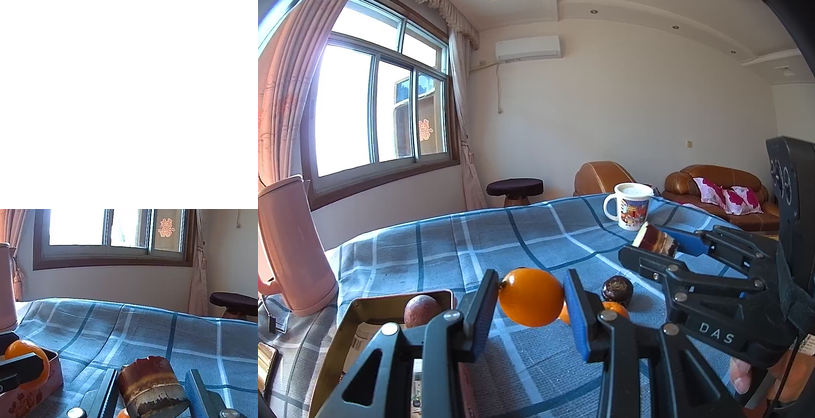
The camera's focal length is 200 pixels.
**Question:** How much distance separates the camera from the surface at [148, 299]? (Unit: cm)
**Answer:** The surface at [148, 299] lies at roughly 196.2 cm from the camera.

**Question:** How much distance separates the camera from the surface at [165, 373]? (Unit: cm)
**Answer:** The surface at [165, 373] lies at roughly 10.0 cm from the camera.

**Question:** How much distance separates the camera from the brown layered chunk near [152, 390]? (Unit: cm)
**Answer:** The brown layered chunk near [152, 390] lies at roughly 9.3 cm from the camera.

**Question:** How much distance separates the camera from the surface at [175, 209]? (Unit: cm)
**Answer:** The surface at [175, 209] lies at roughly 213.6 cm from the camera.

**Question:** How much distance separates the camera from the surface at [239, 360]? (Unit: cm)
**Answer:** The surface at [239, 360] lies at roughly 36.0 cm from the camera.

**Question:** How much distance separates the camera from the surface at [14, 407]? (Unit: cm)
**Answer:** The surface at [14, 407] lies at roughly 19.7 cm from the camera.

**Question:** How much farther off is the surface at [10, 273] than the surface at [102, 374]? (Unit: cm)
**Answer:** With the surface at [102, 374] set to zero depth, the surface at [10, 273] sits at 14.6 cm.

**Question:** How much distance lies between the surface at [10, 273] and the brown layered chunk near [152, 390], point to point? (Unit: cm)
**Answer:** The 3D distance between the surface at [10, 273] and the brown layered chunk near [152, 390] comes to 51.5 cm.

